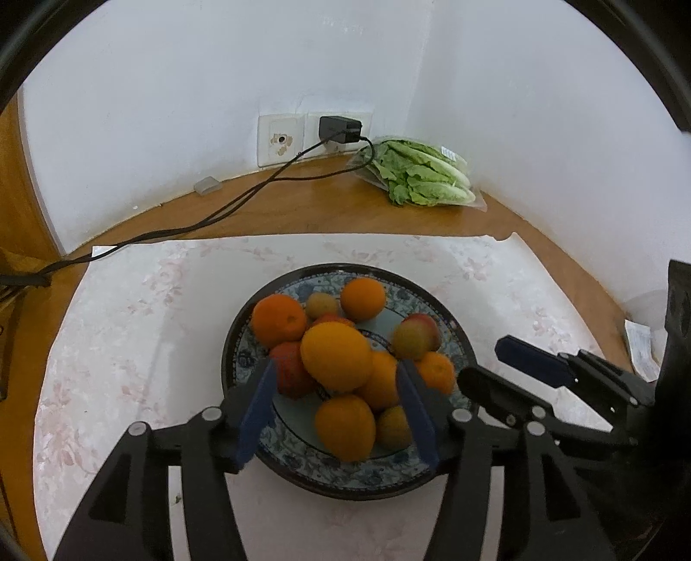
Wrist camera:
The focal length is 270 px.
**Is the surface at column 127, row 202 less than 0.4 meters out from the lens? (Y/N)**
Y

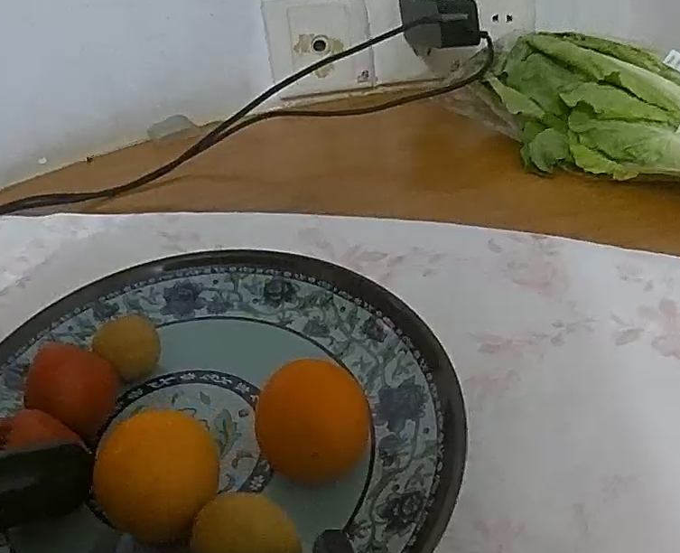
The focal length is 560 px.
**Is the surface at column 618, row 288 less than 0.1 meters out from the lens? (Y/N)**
N

